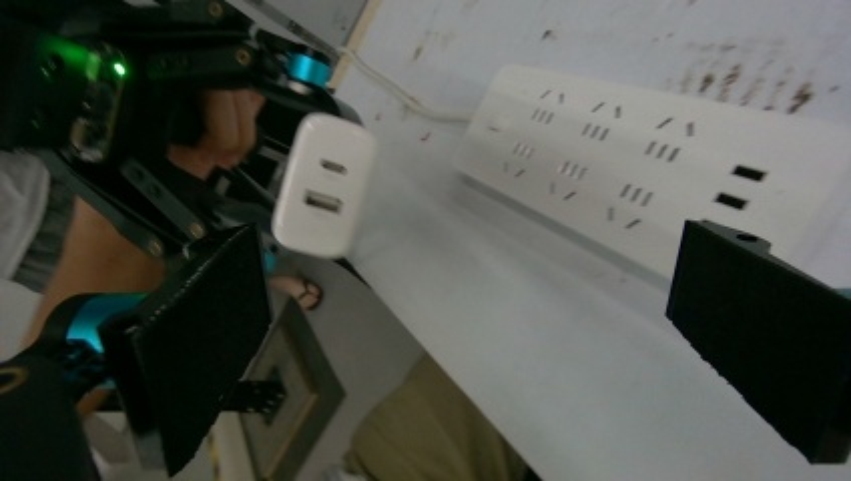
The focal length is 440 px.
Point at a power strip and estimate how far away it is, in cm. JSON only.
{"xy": [645, 163], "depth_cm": 22.5}
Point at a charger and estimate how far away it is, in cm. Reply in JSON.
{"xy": [324, 185], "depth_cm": 13.8}
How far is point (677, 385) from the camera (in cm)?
21.1
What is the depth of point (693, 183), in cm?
20.6
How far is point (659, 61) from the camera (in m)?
0.27
